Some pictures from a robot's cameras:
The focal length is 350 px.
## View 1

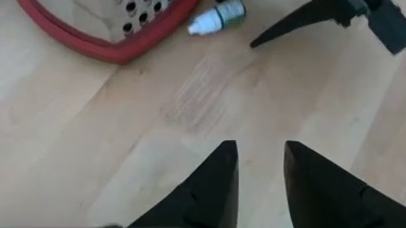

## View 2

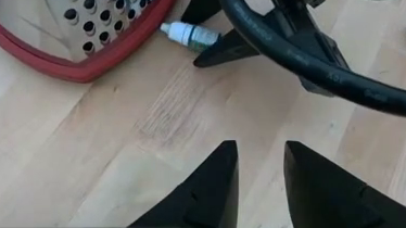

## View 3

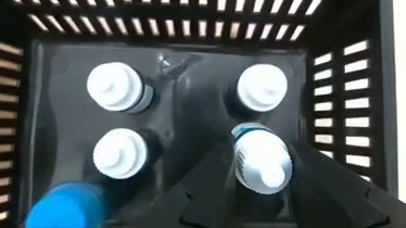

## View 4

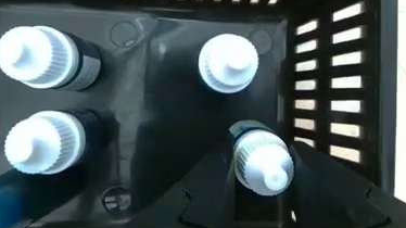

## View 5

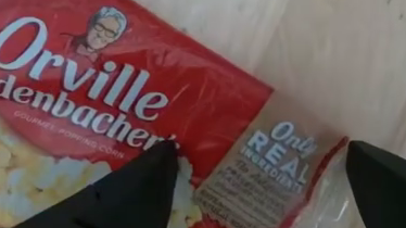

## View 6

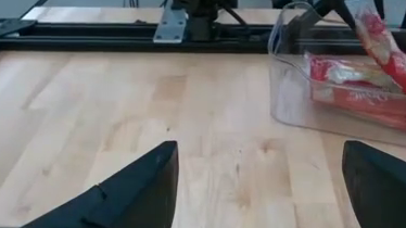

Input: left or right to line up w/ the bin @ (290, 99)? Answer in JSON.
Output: {"answer": "right"}
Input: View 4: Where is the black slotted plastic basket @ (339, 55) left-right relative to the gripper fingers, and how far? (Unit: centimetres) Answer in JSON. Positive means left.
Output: {"left_cm": -2.7}
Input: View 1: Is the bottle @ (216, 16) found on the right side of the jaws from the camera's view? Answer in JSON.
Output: {"answer": false}
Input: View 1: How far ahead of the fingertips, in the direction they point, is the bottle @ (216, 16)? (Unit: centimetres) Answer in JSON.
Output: {"answer_cm": 19.0}
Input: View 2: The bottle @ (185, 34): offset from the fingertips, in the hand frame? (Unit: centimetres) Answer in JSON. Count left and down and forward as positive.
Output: {"left_cm": 4.5, "down_cm": -0.3, "forward_cm": 18.3}
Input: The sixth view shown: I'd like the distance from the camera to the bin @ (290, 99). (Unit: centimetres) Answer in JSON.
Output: {"answer_cm": 45.1}
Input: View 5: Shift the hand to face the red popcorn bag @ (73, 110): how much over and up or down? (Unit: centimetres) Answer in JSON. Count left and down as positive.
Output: {"left_cm": 5.6, "down_cm": -1.5}
